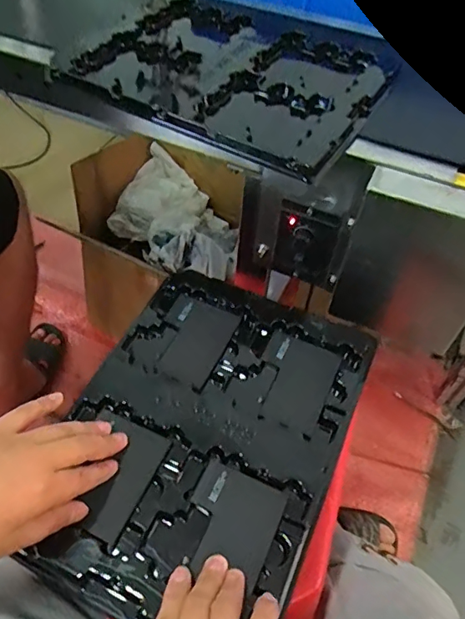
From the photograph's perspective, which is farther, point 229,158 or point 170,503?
point 229,158

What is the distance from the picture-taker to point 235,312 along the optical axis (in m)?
0.485

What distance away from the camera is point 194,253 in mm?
894

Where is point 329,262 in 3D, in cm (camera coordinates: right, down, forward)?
(10.1, -4.9, 52.5)

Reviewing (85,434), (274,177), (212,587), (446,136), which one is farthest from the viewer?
(446,136)

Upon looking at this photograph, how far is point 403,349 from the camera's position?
117.8 centimetres

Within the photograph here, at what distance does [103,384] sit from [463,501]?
925 millimetres

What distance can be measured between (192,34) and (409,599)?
0.674 metres

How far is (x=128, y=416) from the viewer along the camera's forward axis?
418 millimetres

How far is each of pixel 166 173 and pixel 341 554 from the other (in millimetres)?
829

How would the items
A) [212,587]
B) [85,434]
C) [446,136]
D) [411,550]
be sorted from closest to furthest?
[212,587], [85,434], [446,136], [411,550]

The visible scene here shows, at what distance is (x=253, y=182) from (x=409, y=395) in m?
0.828

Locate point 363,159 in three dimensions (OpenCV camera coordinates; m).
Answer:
(0.112, -0.129, 0.435)

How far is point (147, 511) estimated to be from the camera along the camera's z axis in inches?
14.38

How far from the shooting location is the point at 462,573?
3.182ft

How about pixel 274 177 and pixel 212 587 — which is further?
pixel 274 177

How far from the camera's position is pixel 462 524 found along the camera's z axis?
1031 mm

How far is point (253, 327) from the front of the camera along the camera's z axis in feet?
1.561

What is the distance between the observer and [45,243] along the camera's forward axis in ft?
4.499

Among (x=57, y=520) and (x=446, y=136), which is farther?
(x=446, y=136)

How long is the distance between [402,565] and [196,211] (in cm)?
76.4

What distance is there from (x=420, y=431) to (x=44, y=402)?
0.949m

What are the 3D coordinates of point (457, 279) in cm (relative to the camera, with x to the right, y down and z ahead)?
(49.8, -6.7, 111.9)
